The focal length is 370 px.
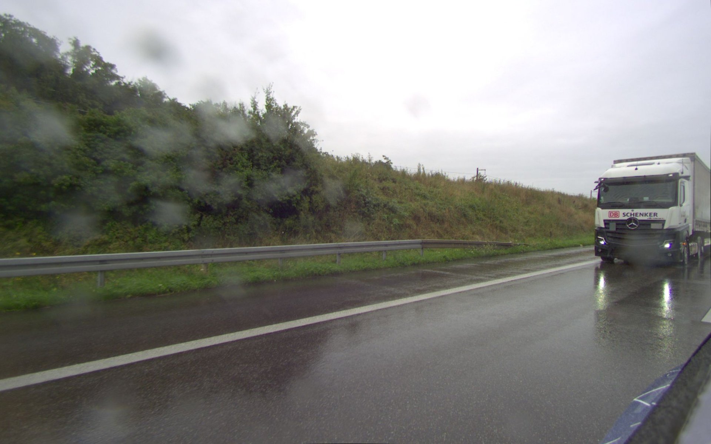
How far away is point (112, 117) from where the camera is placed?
34.6 feet

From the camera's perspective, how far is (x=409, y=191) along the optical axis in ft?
73.2

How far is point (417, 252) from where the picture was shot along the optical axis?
14.3m

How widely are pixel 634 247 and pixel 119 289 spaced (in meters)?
15.4

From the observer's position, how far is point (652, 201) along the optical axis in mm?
12477

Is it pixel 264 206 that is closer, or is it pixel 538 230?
pixel 264 206

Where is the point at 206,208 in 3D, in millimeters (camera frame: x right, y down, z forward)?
(-4861, -305, 12423)

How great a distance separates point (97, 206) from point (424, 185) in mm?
18784

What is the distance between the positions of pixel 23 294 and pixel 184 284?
256 cm

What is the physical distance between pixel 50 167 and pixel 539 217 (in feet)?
103

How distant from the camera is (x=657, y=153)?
14.6 metres

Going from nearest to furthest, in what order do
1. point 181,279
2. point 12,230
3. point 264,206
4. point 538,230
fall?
point 181,279 → point 12,230 → point 264,206 → point 538,230

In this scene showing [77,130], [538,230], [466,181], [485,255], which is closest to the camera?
[77,130]

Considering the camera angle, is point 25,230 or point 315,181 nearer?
point 25,230

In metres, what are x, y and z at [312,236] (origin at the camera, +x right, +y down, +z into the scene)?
(-1.52, 0.71, 14.60)

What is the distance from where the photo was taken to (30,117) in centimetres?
1008

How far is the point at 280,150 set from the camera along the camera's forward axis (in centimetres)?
1424

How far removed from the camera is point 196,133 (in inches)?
493

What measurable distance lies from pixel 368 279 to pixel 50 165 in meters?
8.99

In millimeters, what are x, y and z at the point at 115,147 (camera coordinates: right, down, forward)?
(-6702, -1932, 10478)

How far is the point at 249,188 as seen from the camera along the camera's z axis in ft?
41.8

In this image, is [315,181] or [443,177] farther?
[443,177]

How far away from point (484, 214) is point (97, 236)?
22279mm
